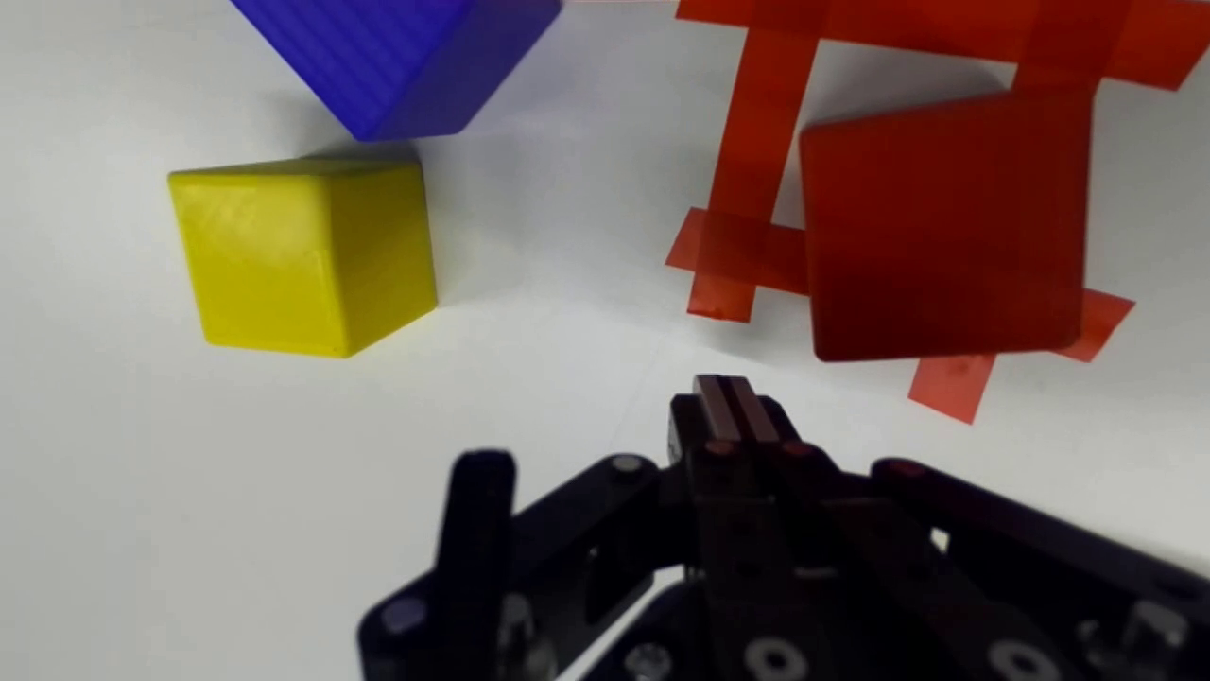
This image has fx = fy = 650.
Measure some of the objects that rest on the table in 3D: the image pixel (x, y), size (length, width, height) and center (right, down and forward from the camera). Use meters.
- yellow cube: [311, 256]; [0.049, 0.048, 0.051]; [-0.084, -0.029, 0.193] m

